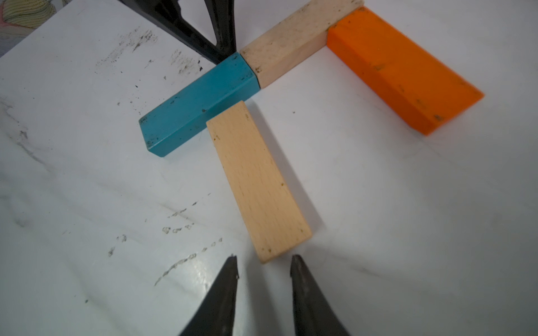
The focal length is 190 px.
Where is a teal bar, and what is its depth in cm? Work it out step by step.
Pixel: (197, 108)
Opposite edges: (145, 142), (251, 69)
Span in the image = sqrt((251 - 145)^2 + (142 - 69)^2) = 129 px
Actual span: about 8.7 cm
Depth = focal length * actual span / span in the image = 190 * 8.7 / 129 = 12.8 cm
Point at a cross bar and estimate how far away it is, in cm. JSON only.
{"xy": [255, 181], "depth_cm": 10.5}
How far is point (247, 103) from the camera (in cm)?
13.9
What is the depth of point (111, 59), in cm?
19.3
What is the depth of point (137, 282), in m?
0.115
